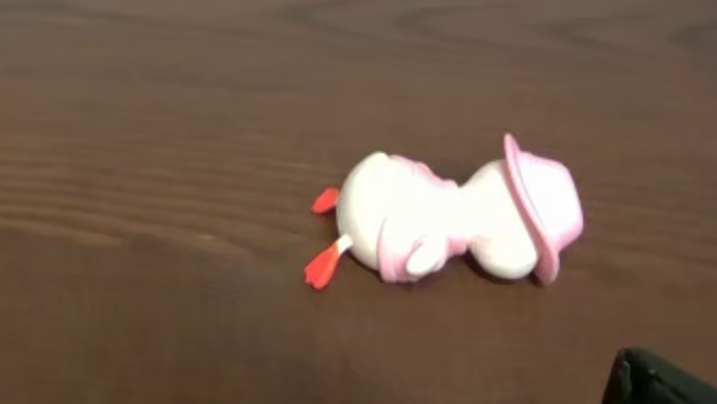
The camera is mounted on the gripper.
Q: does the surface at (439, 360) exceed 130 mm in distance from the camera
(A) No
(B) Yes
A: (B) Yes
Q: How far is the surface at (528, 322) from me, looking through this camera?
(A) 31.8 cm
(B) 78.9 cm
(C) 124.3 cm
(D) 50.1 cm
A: (A) 31.8 cm
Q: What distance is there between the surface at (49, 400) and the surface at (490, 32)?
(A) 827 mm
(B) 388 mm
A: (B) 388 mm
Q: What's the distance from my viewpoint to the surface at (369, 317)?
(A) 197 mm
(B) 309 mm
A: (B) 309 mm
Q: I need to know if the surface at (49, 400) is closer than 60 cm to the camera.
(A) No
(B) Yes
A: (B) Yes
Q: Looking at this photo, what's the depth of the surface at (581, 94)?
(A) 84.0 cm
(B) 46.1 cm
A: (B) 46.1 cm
